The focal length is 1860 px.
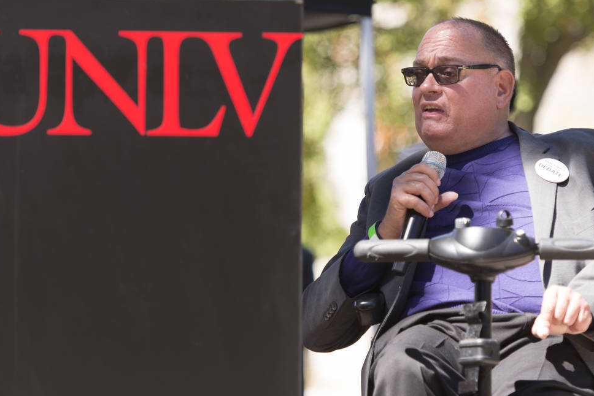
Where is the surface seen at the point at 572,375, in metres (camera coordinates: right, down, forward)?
(0.67, 0.43, 4.55)

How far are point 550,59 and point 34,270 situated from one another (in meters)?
16.9

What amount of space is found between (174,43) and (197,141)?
0.58ft

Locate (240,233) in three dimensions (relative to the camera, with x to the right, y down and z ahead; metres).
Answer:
(-0.10, 0.06, 3.20)

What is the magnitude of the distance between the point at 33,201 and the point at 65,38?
0.28 metres

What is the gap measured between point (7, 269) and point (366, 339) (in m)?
12.3

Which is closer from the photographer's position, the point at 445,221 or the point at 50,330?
the point at 50,330

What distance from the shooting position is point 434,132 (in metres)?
5.50

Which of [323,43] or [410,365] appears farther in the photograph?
[323,43]

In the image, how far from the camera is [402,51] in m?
18.2

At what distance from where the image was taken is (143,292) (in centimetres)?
318

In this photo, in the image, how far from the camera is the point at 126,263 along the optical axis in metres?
3.18

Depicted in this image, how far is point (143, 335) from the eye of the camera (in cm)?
318

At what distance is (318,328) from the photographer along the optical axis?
5198 millimetres

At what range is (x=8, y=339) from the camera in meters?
3.13

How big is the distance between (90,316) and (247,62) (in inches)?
20.3

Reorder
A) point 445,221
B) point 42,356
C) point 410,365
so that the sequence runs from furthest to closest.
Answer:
point 445,221
point 410,365
point 42,356

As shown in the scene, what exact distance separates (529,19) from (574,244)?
14249 mm

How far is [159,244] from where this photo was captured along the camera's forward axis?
3192mm

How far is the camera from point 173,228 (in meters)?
3.19

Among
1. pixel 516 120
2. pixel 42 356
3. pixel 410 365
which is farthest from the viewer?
pixel 516 120

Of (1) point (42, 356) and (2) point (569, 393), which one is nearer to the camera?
(1) point (42, 356)

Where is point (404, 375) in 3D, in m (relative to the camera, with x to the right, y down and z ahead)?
(0.25, 0.41, 4.29)
